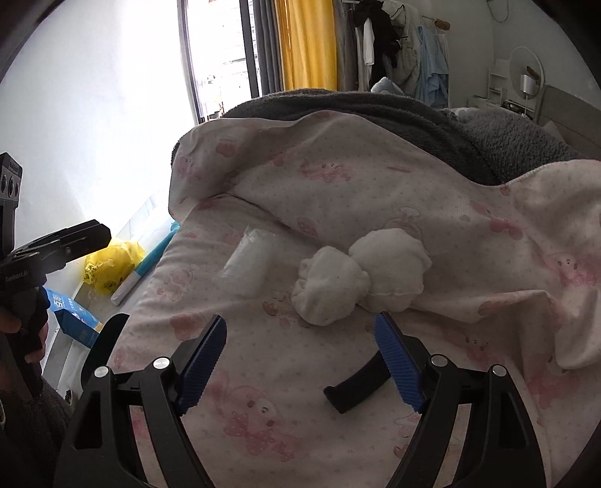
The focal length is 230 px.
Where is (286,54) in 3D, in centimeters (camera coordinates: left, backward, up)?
(10.6, -127.9, 151.8)

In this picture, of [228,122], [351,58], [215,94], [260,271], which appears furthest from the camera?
[215,94]

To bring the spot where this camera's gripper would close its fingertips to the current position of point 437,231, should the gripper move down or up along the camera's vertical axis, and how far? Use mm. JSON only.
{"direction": "up", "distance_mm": 55}

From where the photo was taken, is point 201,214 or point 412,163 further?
point 201,214

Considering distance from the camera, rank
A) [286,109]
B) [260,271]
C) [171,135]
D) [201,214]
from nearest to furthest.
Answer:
[260,271], [286,109], [201,214], [171,135]

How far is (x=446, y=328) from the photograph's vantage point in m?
0.174

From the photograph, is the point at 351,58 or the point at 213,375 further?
the point at 351,58

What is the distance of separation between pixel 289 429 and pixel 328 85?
2000 millimetres

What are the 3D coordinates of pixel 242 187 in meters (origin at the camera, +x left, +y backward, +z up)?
(0.083, -0.319, 0.096)

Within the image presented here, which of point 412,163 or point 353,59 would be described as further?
point 353,59

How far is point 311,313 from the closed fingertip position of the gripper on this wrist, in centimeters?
4.2

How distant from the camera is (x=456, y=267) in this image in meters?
0.164

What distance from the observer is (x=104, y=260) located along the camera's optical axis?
0.760 metres

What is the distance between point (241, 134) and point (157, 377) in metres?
0.290

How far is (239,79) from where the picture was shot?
7.210 ft

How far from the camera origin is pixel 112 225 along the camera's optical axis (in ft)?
3.186

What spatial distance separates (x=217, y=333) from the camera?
0.331 feet

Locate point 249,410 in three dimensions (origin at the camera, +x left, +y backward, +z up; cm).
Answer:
(3.5, -13.0, -10.9)

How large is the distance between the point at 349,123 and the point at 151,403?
31.1 centimetres

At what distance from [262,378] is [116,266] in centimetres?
100.7

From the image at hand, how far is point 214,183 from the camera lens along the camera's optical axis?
33.9 centimetres

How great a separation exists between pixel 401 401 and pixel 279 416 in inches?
3.35

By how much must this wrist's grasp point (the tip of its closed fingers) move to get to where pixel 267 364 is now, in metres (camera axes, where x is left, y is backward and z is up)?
(0.025, -0.030, -0.048)

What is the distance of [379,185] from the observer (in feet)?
0.680

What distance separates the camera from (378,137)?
24.5 cm

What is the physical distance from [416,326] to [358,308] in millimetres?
57

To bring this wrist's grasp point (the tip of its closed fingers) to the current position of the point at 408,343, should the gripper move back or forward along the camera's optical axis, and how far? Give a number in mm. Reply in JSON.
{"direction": "back", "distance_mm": 47}
